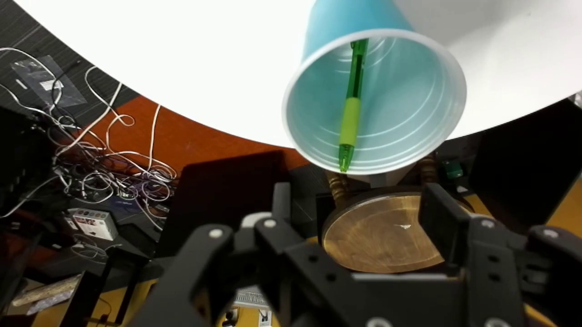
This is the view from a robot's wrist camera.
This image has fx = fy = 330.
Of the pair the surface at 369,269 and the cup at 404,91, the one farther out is the surface at 369,269.
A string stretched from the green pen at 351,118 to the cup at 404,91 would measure 1.8 in.
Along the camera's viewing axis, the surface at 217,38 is 10.7 in out.
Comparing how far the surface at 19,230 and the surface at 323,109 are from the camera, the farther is the surface at 19,230.
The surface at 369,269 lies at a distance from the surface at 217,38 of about 30.0 in.
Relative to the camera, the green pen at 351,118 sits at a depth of 8.2 in.
